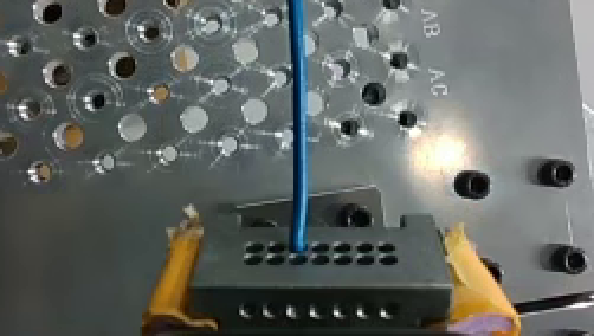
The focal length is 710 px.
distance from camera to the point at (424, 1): 9 in
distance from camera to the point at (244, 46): 9 in
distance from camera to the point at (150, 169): 9 in
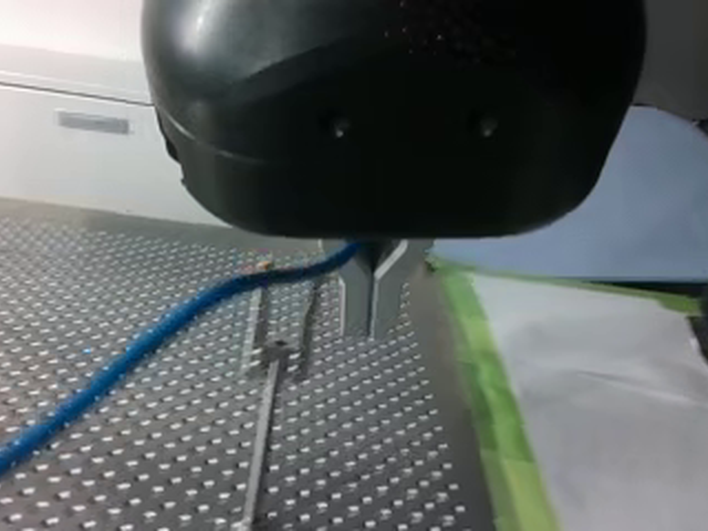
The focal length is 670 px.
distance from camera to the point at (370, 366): 22 in
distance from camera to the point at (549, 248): 35 in
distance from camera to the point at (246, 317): 24 in
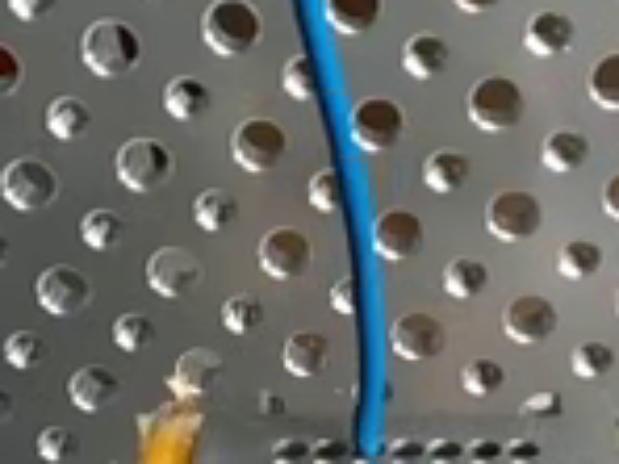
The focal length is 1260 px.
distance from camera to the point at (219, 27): 8 in
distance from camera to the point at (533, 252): 9 in
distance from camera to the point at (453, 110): 8 in
